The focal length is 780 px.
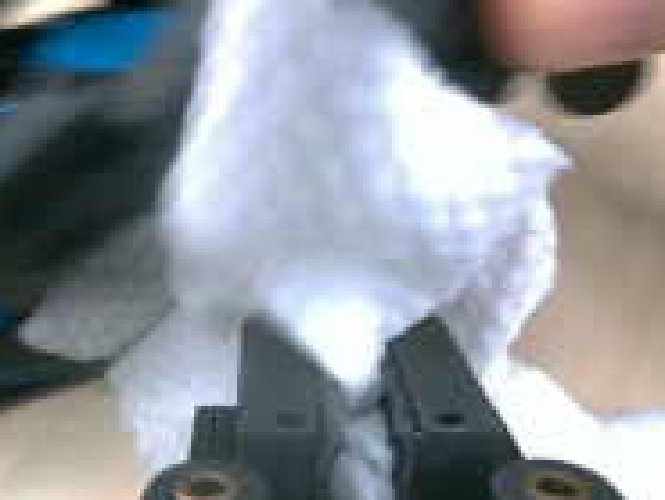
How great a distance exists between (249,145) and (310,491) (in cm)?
3.3

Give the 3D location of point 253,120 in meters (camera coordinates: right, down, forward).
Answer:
(-0.008, -0.012, 0.075)

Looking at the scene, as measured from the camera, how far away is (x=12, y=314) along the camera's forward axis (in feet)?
0.368

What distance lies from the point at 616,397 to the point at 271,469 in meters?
0.113

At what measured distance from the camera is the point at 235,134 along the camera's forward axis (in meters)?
0.076

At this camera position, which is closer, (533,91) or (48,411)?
(48,411)

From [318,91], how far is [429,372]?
0.091ft

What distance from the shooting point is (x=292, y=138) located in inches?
2.94

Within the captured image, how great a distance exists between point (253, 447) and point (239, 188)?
27mm

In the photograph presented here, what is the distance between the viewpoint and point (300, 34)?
0.072 m

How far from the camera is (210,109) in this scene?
0.254 ft

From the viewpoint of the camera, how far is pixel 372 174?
7.4cm

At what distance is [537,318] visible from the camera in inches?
6.54

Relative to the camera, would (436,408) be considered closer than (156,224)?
Yes

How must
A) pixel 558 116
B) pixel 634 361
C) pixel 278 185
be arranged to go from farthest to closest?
pixel 558 116 → pixel 634 361 → pixel 278 185

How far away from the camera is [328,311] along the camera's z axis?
0.265ft

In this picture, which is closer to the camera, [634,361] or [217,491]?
[217,491]

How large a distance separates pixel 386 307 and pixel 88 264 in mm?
40

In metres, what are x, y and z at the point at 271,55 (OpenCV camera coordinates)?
(-0.006, -0.018, 0.074)

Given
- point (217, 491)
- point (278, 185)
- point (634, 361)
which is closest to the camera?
point (217, 491)

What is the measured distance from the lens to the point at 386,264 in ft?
0.261

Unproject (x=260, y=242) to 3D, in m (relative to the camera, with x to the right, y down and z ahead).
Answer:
(-0.008, -0.001, 0.081)

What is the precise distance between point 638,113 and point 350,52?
16.7 centimetres
